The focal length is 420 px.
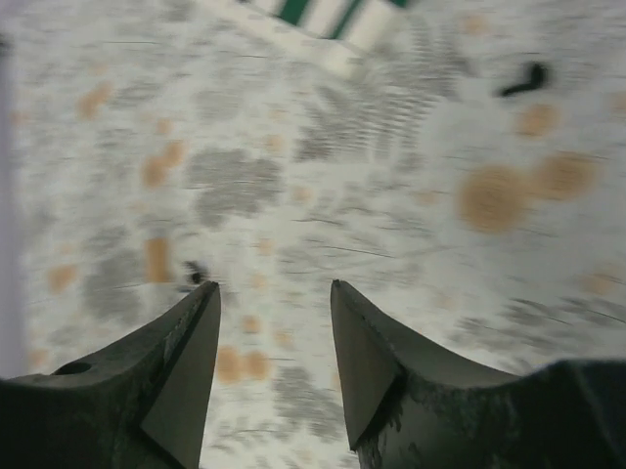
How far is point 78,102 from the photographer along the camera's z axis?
1.882ft

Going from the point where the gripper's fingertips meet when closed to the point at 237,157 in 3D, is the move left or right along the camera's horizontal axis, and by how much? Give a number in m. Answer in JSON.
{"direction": "left", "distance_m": 0.061}

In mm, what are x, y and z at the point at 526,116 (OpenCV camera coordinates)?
(135, -75, 281)

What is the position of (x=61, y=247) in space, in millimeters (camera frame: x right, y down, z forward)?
(-378, 20, 601)

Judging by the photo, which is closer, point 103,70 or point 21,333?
point 103,70

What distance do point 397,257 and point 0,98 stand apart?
0.835 m

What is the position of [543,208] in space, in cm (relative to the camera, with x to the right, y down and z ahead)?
(14.3, -1.6, 27.7)

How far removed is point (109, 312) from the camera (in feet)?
1.752

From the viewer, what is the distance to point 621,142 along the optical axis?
25.6 cm

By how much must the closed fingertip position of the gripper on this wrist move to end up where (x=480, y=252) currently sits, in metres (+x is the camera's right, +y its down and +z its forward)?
(0.126, -0.008, 0.147)

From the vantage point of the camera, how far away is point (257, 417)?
40.0 centimetres

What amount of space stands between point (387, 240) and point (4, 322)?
29.30 inches

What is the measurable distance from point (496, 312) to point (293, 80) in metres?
0.249

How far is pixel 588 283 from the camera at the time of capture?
0.264m

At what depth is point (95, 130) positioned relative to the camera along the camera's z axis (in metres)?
0.549

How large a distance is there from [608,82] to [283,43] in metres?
0.246

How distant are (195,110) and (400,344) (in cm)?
41.2

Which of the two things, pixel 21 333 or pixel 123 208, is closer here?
pixel 123 208

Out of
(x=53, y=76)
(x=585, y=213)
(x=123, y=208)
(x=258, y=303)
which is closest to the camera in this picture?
(x=585, y=213)

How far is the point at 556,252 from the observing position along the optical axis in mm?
273

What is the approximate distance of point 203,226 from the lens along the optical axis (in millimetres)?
438

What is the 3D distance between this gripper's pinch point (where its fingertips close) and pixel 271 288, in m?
0.245

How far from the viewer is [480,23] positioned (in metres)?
0.295

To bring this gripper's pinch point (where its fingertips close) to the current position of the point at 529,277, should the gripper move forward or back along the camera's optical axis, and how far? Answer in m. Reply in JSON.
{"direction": "forward", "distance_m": 0.132}

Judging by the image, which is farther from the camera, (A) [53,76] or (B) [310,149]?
(A) [53,76]

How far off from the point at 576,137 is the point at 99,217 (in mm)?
525

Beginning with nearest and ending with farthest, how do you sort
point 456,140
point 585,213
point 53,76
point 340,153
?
1. point 585,213
2. point 456,140
3. point 340,153
4. point 53,76
